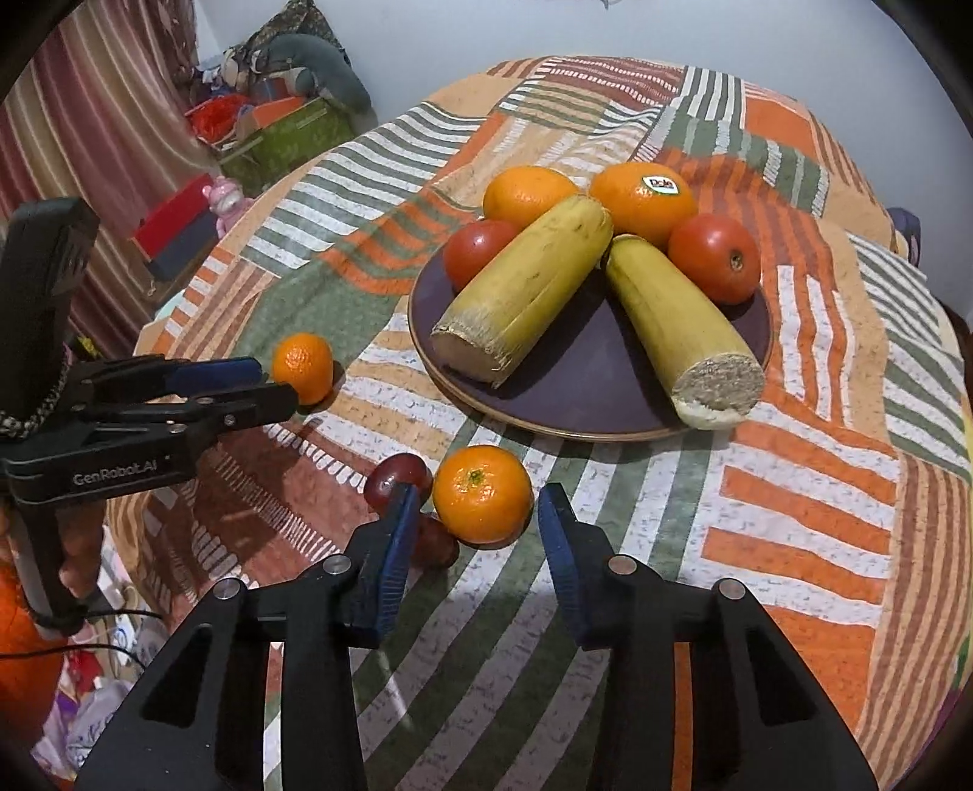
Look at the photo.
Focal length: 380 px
is the small orange @ x=481, y=487 more than 0.7 inches across
yes
Measured from the camera's view, what's the offset of the small orange @ x=481, y=487 from the dark plate @ x=585, y=383 in left/right, up/down and forward/back? Measure in inches. A rough figure will do. Count right and up and forward as positive.
-2, -1, -2
